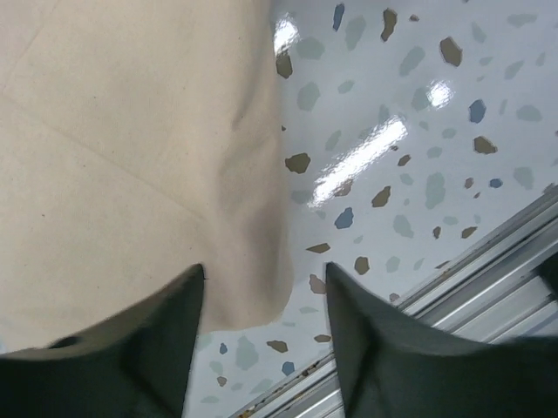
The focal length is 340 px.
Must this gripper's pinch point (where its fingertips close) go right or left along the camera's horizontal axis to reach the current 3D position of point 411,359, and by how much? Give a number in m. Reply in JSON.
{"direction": "right", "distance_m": 0.024}

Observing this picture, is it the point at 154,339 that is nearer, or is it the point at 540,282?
the point at 154,339

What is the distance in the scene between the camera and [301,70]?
231 mm

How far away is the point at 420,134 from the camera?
244 mm

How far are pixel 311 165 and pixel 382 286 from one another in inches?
4.60

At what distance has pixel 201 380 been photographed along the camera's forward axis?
0.359 ft

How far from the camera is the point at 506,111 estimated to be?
0.240m

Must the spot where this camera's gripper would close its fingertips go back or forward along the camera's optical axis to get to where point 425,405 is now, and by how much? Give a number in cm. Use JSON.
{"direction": "back", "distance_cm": 10.4}

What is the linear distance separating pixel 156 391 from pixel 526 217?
29.2 centimetres

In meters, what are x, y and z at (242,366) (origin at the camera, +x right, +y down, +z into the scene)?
(-0.037, 0.137, 0.300)

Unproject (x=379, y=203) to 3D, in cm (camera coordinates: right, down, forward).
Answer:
(7.2, -0.6, 25.9)

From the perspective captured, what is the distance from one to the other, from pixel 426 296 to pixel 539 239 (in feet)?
0.325

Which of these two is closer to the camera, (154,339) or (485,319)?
(154,339)

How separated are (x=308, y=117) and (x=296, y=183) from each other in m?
0.048

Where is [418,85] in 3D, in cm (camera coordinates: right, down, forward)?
(9.3, -8.8, 23.5)

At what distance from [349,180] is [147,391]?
0.690 ft

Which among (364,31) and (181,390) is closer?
(181,390)

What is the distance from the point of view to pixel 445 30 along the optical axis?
22.5 centimetres

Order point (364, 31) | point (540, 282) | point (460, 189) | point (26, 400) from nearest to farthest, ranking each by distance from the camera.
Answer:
1. point (26, 400)
2. point (364, 31)
3. point (460, 189)
4. point (540, 282)

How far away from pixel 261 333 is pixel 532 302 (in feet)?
0.760

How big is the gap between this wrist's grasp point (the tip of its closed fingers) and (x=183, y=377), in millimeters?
65

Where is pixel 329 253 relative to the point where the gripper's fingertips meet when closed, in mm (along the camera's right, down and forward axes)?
(43, 9, 122)

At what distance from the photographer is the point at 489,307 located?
286 millimetres

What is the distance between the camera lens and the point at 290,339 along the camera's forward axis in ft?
0.961

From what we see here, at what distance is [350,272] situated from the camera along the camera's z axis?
0.275 metres

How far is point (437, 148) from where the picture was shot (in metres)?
0.247

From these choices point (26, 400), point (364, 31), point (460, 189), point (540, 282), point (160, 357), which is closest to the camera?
point (26, 400)
